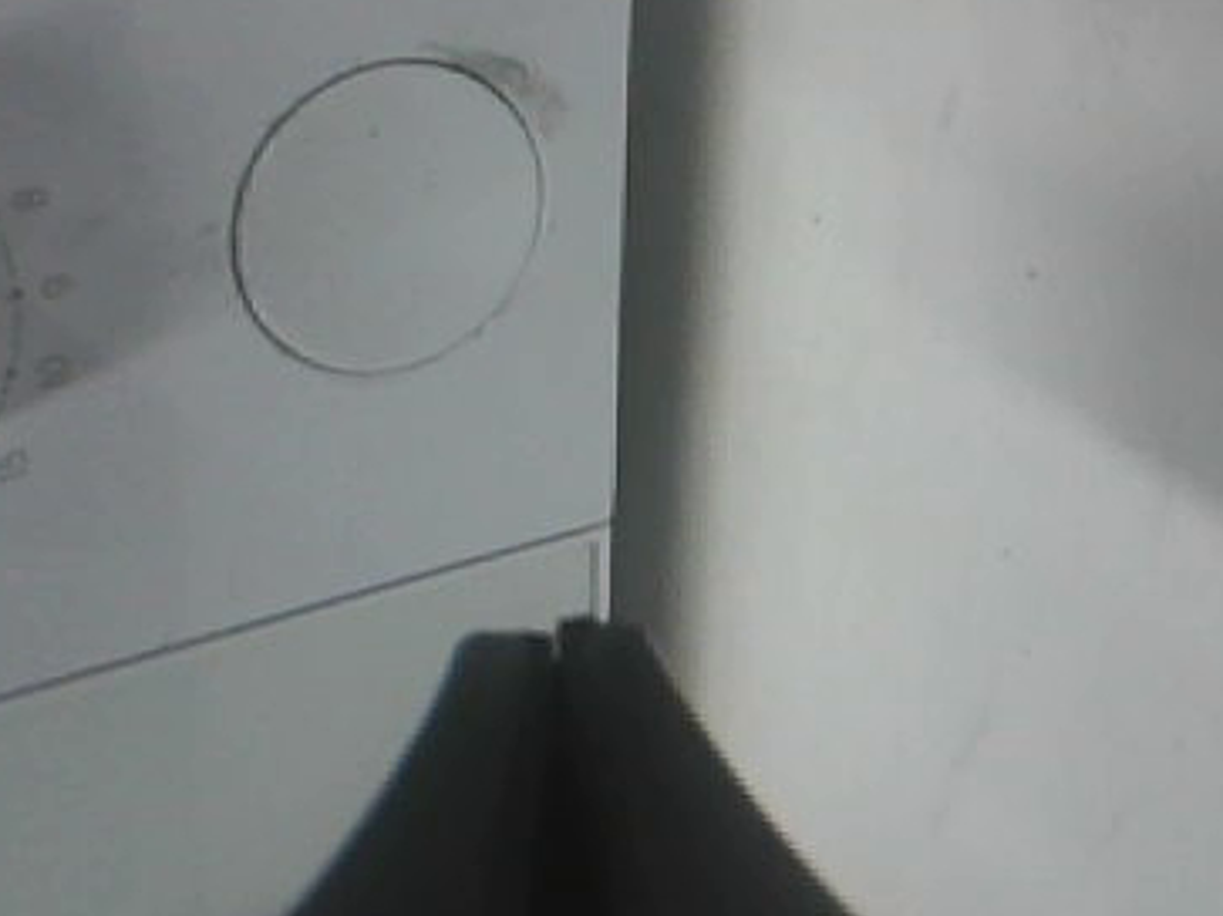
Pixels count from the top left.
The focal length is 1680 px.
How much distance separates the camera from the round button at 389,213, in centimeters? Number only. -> 18.4
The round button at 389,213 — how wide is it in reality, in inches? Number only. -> 1.4
